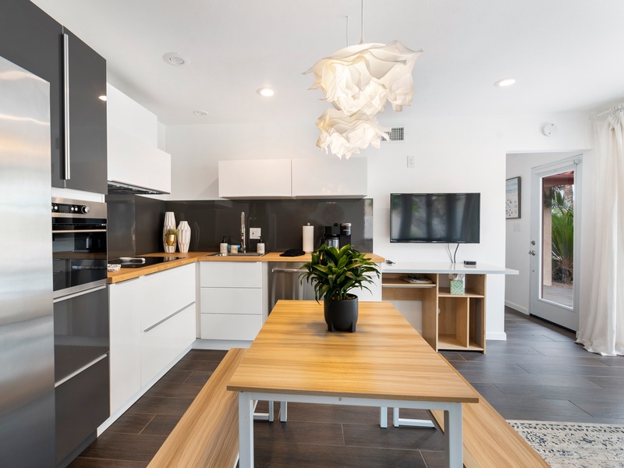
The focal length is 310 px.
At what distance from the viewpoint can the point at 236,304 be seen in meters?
3.11

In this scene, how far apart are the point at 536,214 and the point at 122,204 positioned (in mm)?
5321

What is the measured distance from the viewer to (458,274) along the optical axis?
10.7ft

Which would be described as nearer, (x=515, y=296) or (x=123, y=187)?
(x=123, y=187)

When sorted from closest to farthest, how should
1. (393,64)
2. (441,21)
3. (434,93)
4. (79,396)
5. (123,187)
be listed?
(393,64), (79,396), (441,21), (123,187), (434,93)

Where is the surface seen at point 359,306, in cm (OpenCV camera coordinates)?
(28, 44, 186)

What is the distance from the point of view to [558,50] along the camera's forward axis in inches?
90.5

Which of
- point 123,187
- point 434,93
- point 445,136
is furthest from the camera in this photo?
point 445,136

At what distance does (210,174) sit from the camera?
3764 millimetres

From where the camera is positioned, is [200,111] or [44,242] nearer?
[44,242]

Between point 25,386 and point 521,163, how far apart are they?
5919 mm

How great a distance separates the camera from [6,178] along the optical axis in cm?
99

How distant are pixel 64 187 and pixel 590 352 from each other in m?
4.74

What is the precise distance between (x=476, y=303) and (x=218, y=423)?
3.02 metres

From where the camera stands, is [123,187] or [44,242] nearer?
[44,242]

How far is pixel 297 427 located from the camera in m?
1.95

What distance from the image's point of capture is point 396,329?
146cm

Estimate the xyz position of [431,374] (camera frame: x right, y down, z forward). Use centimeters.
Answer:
(39, 46, 103)

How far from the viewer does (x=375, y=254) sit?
3671 mm

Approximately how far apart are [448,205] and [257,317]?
244cm

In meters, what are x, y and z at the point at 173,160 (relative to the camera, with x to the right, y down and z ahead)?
(-1.76, -0.93, 3.76)

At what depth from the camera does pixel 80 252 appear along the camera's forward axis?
1568 mm

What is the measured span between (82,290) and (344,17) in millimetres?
2168
